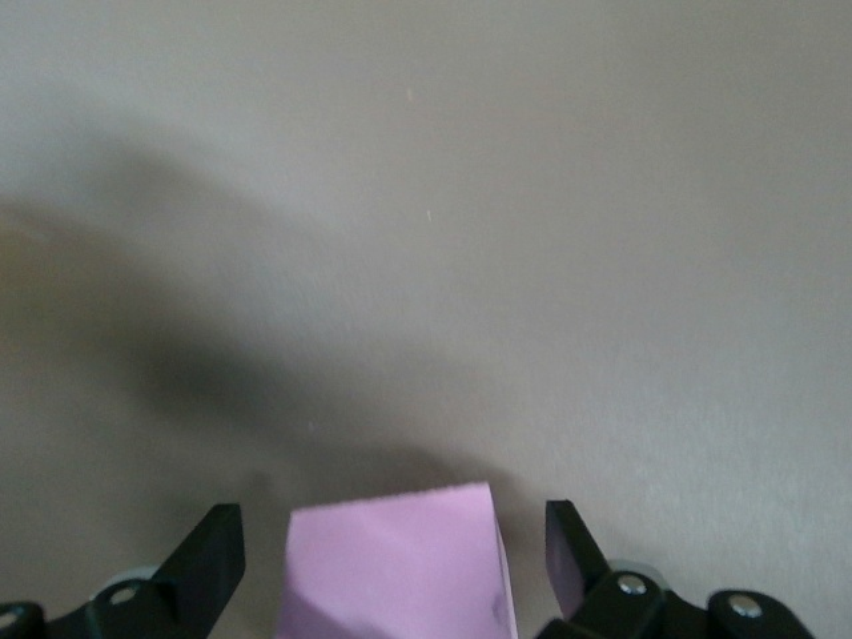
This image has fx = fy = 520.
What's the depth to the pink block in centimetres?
around 13.8 centimetres
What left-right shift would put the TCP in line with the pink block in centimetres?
0.4 centimetres right
